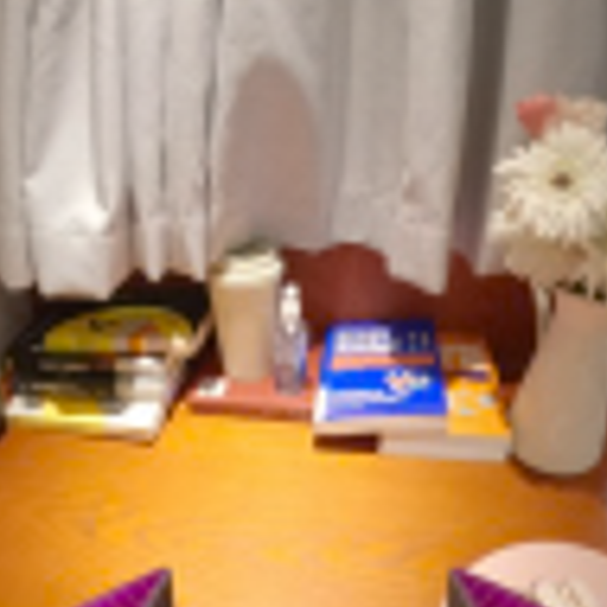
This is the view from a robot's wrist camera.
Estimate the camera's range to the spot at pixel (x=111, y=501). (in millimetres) about 538 mm
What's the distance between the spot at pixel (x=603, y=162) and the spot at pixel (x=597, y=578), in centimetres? about 38.0 cm
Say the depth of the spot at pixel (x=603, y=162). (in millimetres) about 407 mm
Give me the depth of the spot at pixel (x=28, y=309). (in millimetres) about 818 mm
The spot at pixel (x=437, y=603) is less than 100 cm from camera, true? yes
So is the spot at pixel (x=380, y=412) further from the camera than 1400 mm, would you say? no
